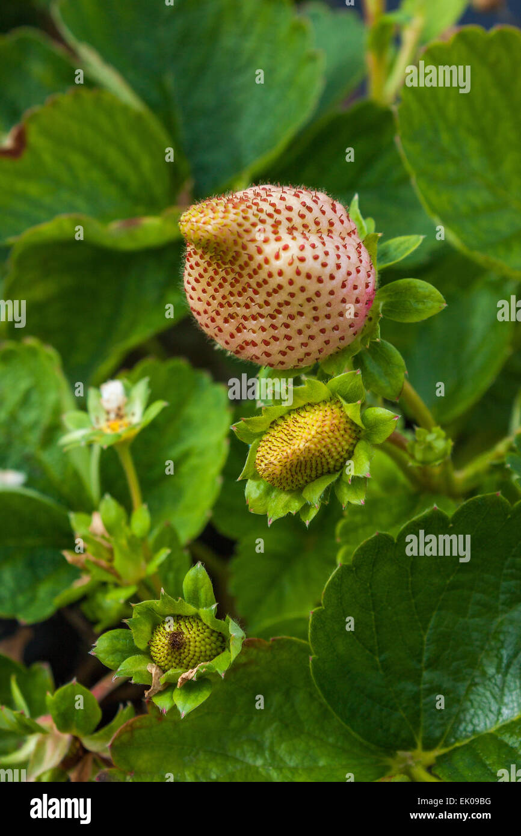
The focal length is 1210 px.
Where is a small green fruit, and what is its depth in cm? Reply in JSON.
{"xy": [306, 445], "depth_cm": 15.8}
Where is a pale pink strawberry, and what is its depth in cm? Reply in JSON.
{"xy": [276, 274], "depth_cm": 15.7}
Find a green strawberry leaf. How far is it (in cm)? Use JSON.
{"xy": [251, 726], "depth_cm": 17.8}
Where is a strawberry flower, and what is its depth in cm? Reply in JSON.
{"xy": [111, 415], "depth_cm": 20.2}
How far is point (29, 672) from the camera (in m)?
0.212
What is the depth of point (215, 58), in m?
0.274
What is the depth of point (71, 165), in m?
0.262
